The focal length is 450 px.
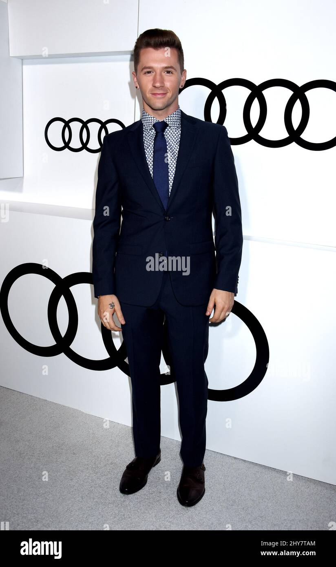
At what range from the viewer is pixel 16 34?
8.41 ft

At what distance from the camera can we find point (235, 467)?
2252 mm

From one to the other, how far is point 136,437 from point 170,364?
1.38 ft

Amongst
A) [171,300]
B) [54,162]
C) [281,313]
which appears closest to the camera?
[171,300]

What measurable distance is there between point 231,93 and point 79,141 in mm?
1011

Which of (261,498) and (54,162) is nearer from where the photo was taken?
(261,498)

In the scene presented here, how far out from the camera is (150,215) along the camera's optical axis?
1.76 m

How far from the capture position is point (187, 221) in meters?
1.76

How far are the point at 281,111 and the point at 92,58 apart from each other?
45.8 inches

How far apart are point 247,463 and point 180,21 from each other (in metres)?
2.17

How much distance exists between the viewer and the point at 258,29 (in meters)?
1.99

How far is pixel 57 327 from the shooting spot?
266 cm

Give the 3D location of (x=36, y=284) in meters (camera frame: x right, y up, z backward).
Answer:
(-0.77, 0.00, -2.67)

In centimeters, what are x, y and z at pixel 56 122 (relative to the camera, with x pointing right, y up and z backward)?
(-67, 97, -274)

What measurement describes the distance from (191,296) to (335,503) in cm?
117

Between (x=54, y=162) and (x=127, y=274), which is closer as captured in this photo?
(x=127, y=274)

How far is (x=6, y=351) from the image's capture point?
9.41ft

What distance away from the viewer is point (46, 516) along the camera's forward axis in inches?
74.2

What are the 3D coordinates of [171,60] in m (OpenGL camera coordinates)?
(0.01, 0.82, -1.68)

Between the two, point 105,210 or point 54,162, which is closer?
point 105,210

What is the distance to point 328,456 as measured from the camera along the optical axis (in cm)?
214

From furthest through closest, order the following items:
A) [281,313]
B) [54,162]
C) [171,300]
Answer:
[54,162] > [281,313] > [171,300]

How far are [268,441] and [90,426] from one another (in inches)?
38.8
